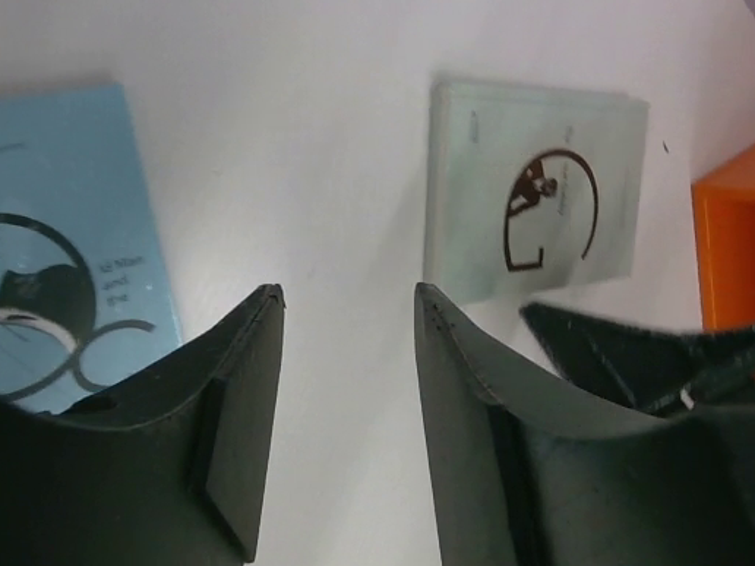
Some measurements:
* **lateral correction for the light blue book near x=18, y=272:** Left
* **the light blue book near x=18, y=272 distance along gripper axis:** 7.5 cm
